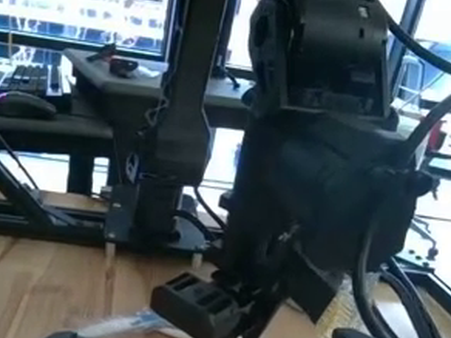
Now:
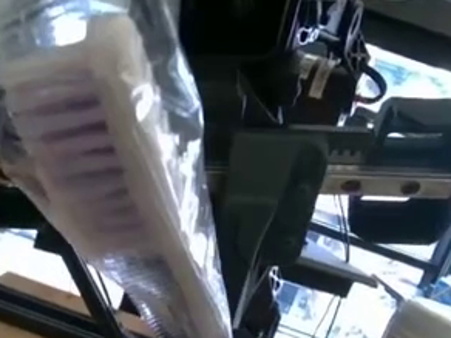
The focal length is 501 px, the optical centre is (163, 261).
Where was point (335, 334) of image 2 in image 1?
hidden
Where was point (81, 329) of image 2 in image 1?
[2, 214]
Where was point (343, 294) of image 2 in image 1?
hidden
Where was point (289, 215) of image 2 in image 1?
moved
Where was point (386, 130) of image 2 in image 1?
moved
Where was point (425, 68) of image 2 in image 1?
out of view
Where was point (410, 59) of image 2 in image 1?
out of view
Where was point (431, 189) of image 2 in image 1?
moved
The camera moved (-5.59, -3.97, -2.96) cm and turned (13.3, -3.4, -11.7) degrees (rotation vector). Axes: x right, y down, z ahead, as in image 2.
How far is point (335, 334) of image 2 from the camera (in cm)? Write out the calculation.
Same point in image 1: hidden, so can't triangulate
Depth ~ 323.6 cm
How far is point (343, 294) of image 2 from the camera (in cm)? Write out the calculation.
Same point in image 1: hidden, so can't triangulate
Depth ~ 108.2 cm
